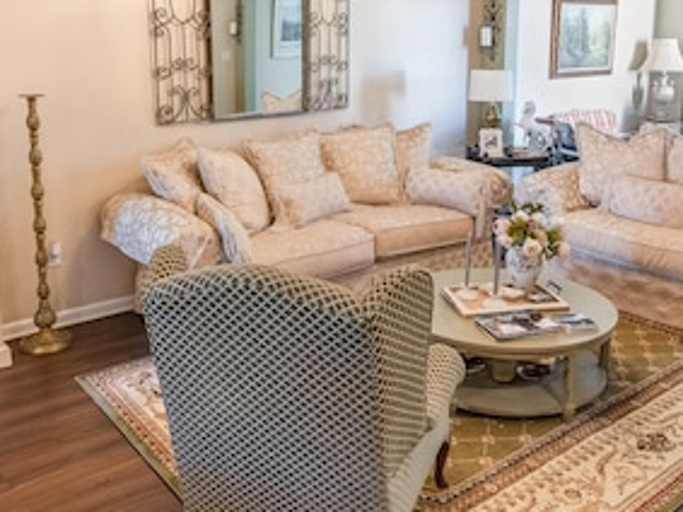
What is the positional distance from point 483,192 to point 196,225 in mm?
1944

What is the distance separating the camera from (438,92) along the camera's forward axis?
581cm

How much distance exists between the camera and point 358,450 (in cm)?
183

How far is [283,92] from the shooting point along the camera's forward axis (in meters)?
4.87

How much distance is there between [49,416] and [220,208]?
1.25 metres

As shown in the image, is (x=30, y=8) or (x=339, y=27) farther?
(x=339, y=27)

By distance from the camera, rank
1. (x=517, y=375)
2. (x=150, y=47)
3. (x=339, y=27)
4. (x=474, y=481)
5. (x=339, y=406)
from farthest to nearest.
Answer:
(x=339, y=27)
(x=150, y=47)
(x=517, y=375)
(x=474, y=481)
(x=339, y=406)

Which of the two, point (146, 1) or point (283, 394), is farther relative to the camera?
point (146, 1)

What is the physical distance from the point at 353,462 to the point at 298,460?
0.50 feet

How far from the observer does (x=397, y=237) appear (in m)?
4.38

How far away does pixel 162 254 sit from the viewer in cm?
206

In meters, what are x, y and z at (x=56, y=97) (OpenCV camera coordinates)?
(-1.56, -0.87, 3.92)

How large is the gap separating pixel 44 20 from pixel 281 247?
1746 millimetres

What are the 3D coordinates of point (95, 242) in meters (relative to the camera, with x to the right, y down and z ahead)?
(-1.43, -0.09, 4.24)

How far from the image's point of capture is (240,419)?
194 centimetres

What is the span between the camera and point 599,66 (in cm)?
715

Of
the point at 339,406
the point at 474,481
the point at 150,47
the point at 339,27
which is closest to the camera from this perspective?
the point at 339,406

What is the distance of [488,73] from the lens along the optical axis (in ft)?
18.1

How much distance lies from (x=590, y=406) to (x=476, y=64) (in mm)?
3501

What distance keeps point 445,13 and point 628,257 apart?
2.56 metres

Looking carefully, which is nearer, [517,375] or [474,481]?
[474,481]

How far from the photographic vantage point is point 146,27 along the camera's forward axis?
4140mm

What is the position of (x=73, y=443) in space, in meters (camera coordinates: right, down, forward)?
(-1.09, 0.74, 3.05)
